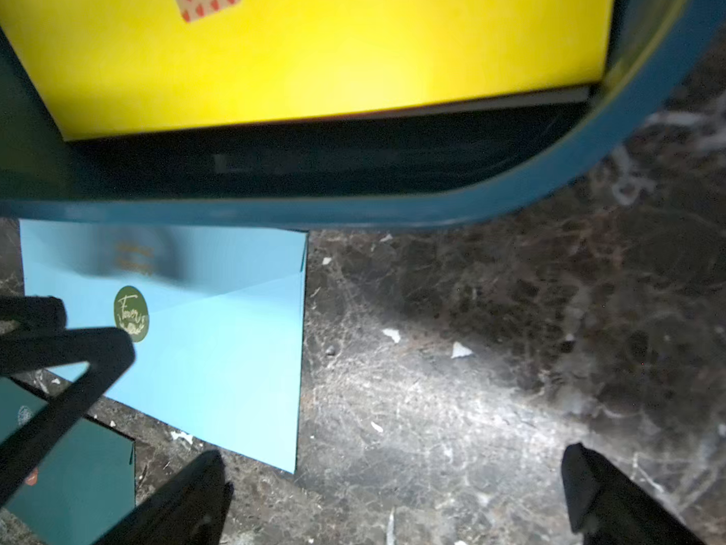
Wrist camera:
If the light blue envelope at <213, 376> were pushed directly toward the centre of the photo, which way would it move in the image, left or right? right
Which side should I shove the dark green envelope at <77, 499> from, right or left, so it slides out of the frame across the closer side edge? right
With the camera turning rightward, would whatever is at the centre of the current view leave the shot later or earlier than the dark green envelope at <77, 499>? later
Someone who gets it right says the light blue envelope at <213, 376> is on which side of the gripper in the camera view, left or right? left
